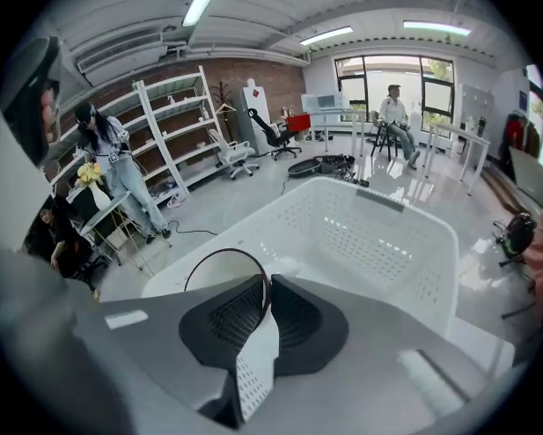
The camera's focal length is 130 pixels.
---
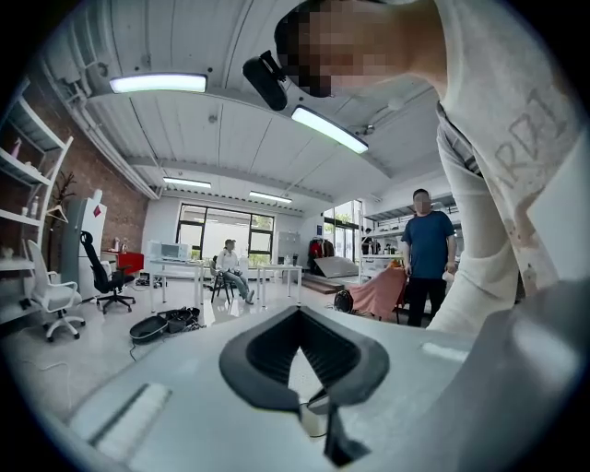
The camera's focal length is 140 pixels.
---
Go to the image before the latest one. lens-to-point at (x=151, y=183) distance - 2.01 meters
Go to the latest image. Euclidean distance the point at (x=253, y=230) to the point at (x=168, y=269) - 3.12 meters
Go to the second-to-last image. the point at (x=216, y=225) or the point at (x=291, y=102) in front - the point at (x=216, y=225)
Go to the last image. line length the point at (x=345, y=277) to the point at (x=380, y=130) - 4.19 meters
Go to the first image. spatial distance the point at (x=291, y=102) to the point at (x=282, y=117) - 0.83 meters
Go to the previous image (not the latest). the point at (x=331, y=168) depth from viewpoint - 1.58 meters
